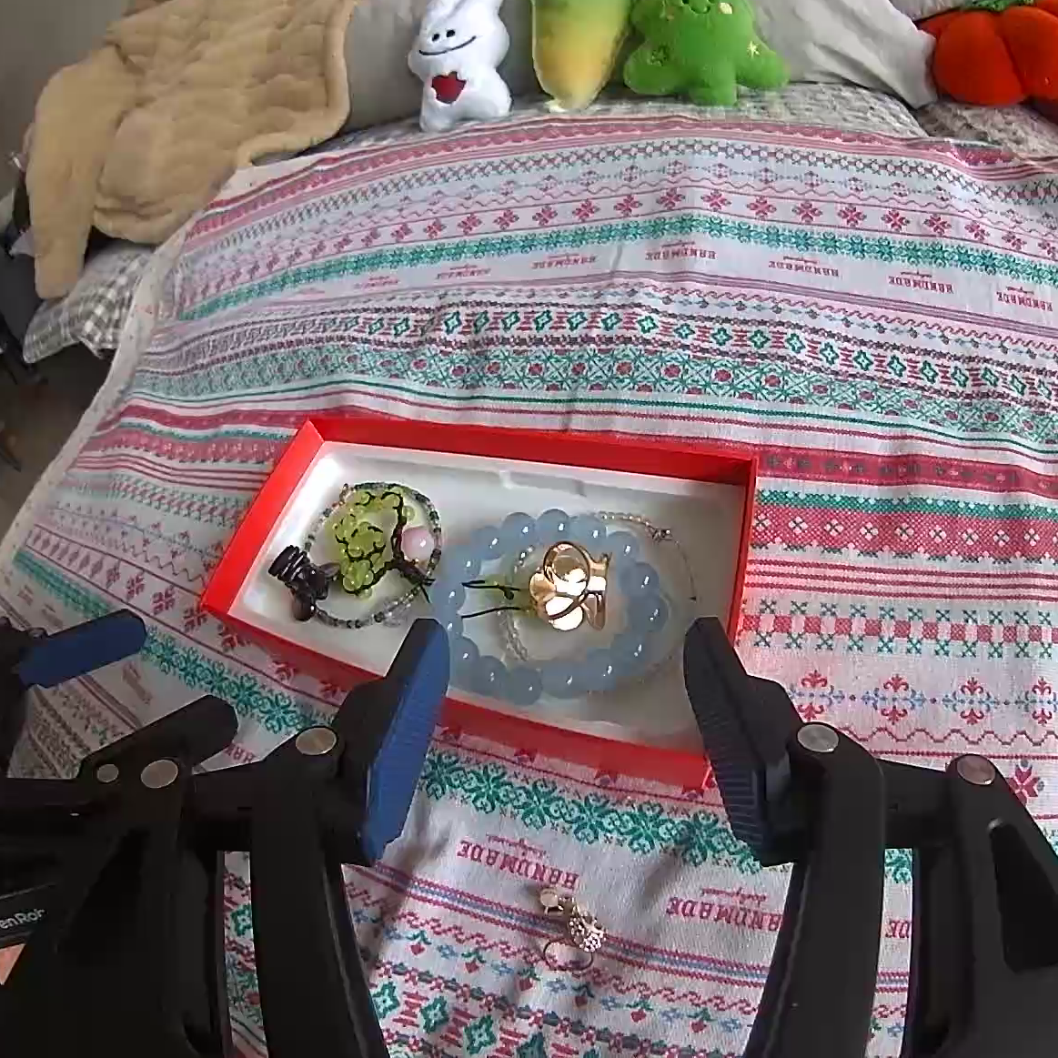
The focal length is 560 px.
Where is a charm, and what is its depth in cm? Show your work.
Pixel: (569, 588)
Edges: (565, 631), (570, 542)
Size in pixels = √((570 - 565)² + (631 - 542)²) = 89 px
Actual size ≈ 2.7 cm
Distance = focal length × actual size / size in pixels = 560 × 2.7 / 89 = 17.0 cm
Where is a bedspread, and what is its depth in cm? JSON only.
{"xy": [1023, 407], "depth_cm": 20.3}
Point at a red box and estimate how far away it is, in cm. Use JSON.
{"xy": [675, 460], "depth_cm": 17.5}
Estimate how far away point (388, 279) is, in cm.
36.9
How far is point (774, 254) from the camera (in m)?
0.288
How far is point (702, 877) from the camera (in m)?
0.134
